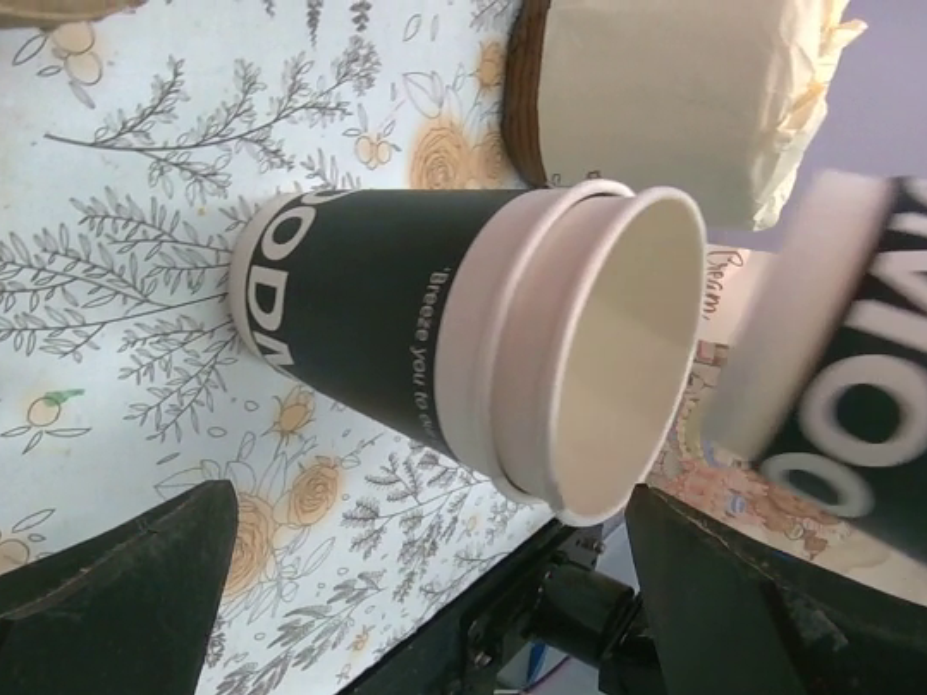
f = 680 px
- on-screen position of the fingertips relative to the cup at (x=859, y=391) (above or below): below
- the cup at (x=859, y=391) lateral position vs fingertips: 7.2 cm to the right
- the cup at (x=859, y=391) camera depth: 11.2 cm
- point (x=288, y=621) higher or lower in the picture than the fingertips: lower
